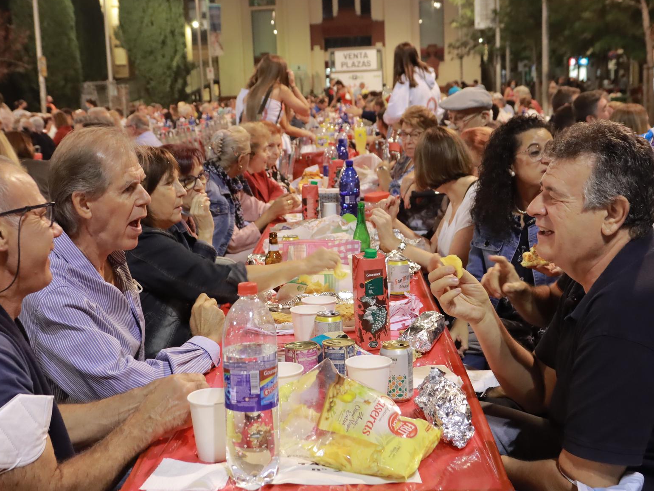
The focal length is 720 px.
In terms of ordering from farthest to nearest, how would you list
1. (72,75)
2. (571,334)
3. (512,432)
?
1. (72,75)
2. (512,432)
3. (571,334)

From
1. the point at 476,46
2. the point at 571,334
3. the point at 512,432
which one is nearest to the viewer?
the point at 571,334

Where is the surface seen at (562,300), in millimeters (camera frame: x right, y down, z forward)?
(778, 182, 2396)

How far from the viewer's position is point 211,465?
1.63 meters

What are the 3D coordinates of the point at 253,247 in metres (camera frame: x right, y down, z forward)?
(-0.52, 0.02, 5.04)

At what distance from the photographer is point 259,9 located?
4081cm

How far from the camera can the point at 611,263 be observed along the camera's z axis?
1.80m

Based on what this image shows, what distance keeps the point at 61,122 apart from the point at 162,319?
12423mm

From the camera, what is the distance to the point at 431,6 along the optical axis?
41758 mm

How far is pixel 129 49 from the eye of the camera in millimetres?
30657

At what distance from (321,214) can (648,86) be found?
1330 centimetres

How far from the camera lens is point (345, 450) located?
1.58 meters

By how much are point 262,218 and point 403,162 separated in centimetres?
156

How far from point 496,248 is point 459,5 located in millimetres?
32483

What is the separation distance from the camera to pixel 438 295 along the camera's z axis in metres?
2.23

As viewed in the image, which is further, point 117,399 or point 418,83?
point 418,83

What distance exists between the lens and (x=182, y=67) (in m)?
31.5

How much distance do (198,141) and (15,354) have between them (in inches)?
328

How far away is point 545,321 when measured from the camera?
2.86 m

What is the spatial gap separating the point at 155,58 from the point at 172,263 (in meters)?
29.9

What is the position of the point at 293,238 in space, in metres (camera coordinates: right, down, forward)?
(-0.18, -0.03, 3.80)

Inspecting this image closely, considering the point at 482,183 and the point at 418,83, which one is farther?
the point at 418,83

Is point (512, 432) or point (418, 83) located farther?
point (418, 83)
